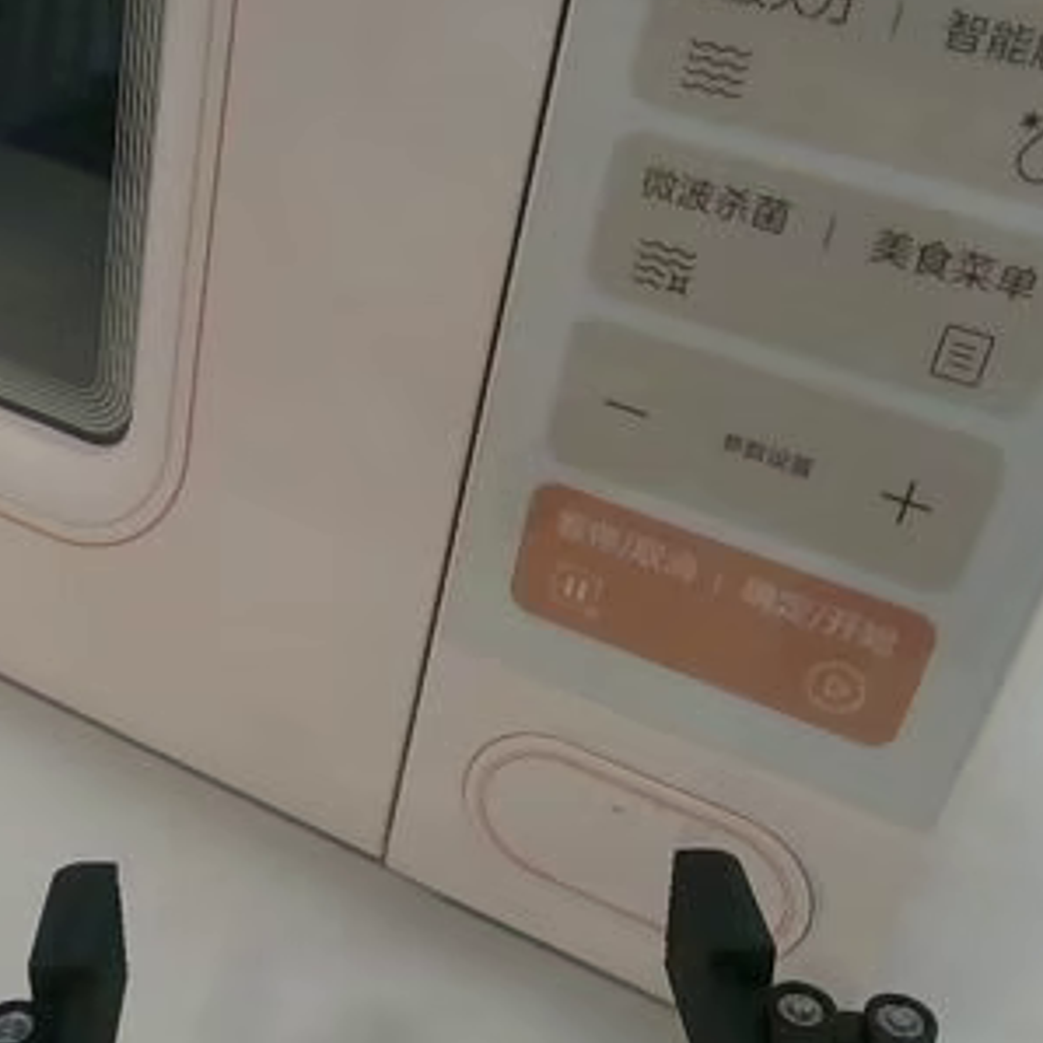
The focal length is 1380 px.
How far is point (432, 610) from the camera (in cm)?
22.1
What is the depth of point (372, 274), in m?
0.204
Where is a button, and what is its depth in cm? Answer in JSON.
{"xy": [628, 838], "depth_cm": 22.0}
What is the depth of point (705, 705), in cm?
20.4
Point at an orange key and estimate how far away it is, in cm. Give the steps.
Position in the image: (729, 631)
Endpoints: (521, 538), (917, 689)
Apparent size = √((917 - 521)² + (689 - 538)²) = 424 px
True size ≈ 5.8 cm
Distance = focal length · true size / apparent size = 1380 · 5.8 / 424 = 18.9 cm
